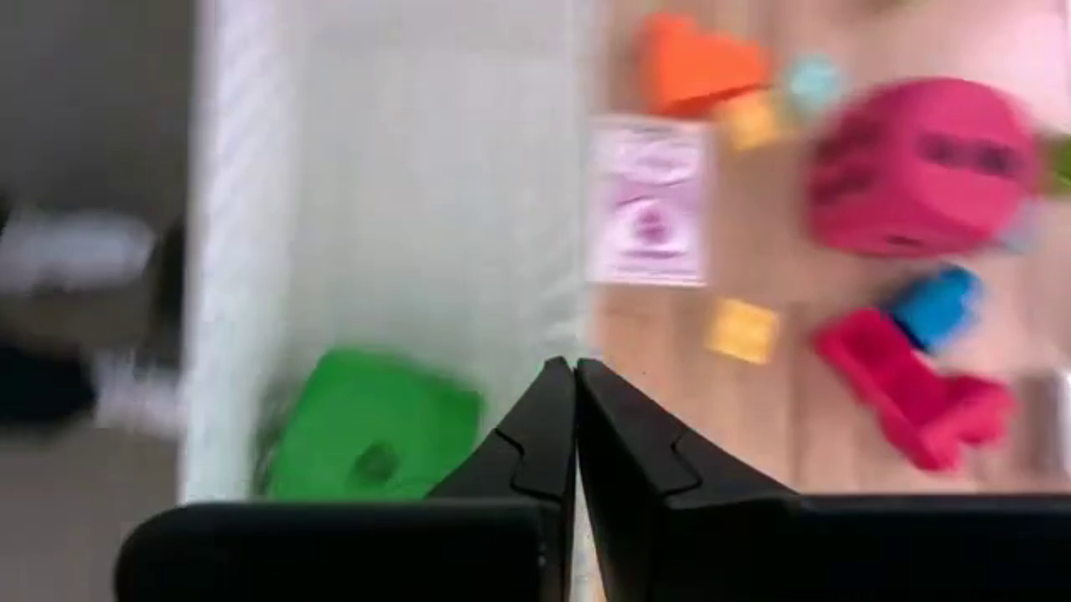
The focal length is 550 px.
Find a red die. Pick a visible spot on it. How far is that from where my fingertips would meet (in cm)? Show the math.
Where the fingertips would meet: pixel (586, 391), depth ~ 10.9 cm
Red die: pixel (924, 168), depth ~ 26.7 cm
Ahead = object depth - fingertip depth = 26.7 - 10.9 = 15.8 cm
Right of the fingertips ~ 18.3 cm
Down from the fingertips ~ -8.3 cm
Distance = sqrt(ahead**2 + right**2 + down**2) = sqrt(15.8**2 + 18.3**2 + (-8.3)**2) = 25.6 cm
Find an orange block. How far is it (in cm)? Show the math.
Position in the image: (705, 67)
Edges: (646, 65), (768, 65)
Apparent size = 768 - 646 = 122 px
Real size ~ 7.2 cm
Depth = focal length * real size / apparent size = 550 * 7.2 / 122 = 32.5 cm
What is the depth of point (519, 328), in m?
0.315
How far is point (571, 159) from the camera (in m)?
0.328
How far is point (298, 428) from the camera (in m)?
0.223
